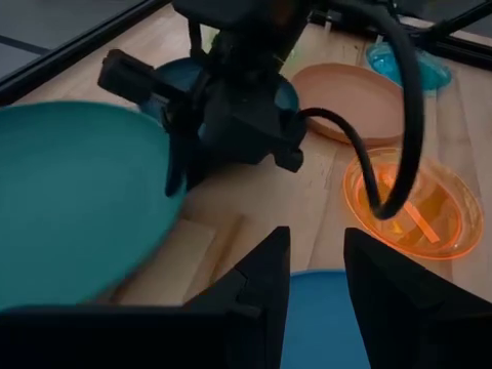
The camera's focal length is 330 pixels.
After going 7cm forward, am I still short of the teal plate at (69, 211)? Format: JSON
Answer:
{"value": true}
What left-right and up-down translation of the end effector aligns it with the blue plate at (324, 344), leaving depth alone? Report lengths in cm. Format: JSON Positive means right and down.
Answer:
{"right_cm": 1.4, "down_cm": 14.1}
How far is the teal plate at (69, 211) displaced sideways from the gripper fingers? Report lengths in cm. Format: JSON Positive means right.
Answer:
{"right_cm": -20.3}
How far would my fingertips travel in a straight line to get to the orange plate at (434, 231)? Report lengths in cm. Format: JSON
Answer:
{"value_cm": 28.3}
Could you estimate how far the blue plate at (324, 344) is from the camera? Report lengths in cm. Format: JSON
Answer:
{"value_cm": 24.8}
